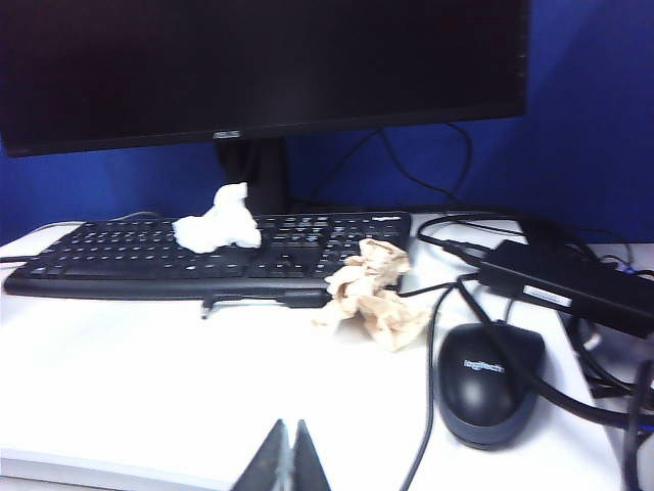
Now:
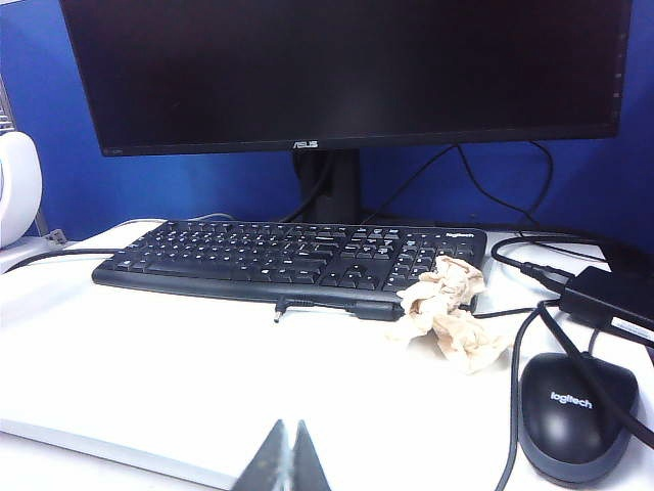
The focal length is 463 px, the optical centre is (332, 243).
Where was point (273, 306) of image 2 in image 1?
[200, 302]
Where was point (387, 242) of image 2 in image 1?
[316, 230]
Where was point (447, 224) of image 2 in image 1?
[374, 208]
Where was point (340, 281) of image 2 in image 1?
[269, 272]
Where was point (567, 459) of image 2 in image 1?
[481, 423]
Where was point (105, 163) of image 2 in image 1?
[14, 164]
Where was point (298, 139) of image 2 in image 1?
[218, 129]
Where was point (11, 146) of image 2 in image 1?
out of view
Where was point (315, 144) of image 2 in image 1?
[236, 134]
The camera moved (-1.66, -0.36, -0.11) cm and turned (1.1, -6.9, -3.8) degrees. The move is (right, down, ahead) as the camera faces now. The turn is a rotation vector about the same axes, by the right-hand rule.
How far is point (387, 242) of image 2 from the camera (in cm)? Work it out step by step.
Match in image 1: (316, 230)
Lens distortion: small
Corrected for the turn = (316, 230) rotated by (-1.1, 6.9, 3.8) degrees = (372, 240)
Shift in x = 372 - 387 = -15 px
Pixels from centre = 372 - 332 = 40 px
Depth = (focal length * move right - pixels from centre * move ahead) / shift = (463 * (-1.66) - 40 * (-0.11)) / (-15) = (-768.58 - (-4.4)) / (-15) = -764.18 / (-15) = 50.9 cm
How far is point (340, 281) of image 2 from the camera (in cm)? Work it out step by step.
Match in image 1: (269, 272)
Lens distortion: small
Corrected for the turn = (269, 272) rotated by (-1.1, 6.9, 3.8) degrees = (323, 278)
Shift in x = 323 - 340 = -17 px
Pixels from centre = 323 - 332 = -9 px
Depth = (focal length * move right - pixels from centre * move ahead) / shift = (463 * (-1.66) - (-9) * (-0.11)) / (-17) = (-768.58 - 0.99) / (-17) = -769.57 / (-17) = 45.3 cm
